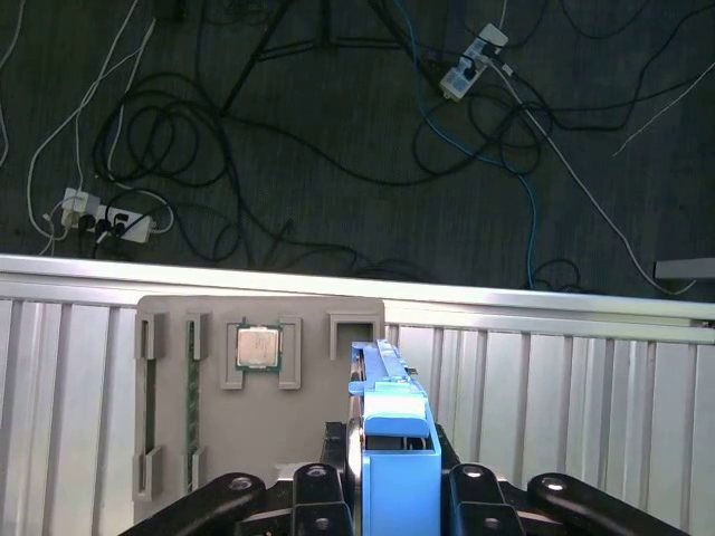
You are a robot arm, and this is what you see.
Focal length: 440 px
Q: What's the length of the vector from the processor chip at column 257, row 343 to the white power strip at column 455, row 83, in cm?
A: Approx. 110.9 cm.
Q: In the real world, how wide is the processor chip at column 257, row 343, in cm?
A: Approx. 3.3 cm.
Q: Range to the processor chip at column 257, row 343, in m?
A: Approx. 0.354 m.
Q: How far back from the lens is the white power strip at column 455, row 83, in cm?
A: Approx. 122.7 cm.
